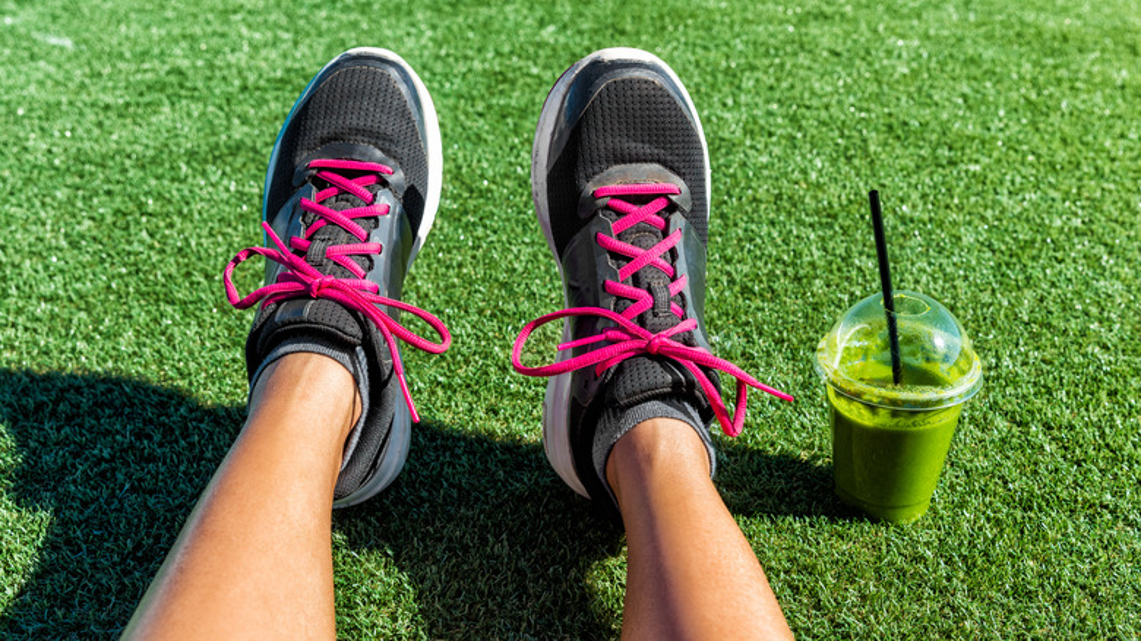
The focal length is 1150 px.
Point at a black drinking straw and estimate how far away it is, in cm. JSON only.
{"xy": [887, 286], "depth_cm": 61.1}
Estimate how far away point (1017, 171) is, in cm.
92.8
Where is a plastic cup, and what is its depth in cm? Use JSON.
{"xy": [890, 411], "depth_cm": 61.2}
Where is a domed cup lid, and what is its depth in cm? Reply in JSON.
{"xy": [919, 354], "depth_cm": 61.9}
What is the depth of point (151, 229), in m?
0.876
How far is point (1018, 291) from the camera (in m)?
0.809
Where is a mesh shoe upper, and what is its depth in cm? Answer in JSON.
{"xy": [360, 123], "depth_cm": 79.3}
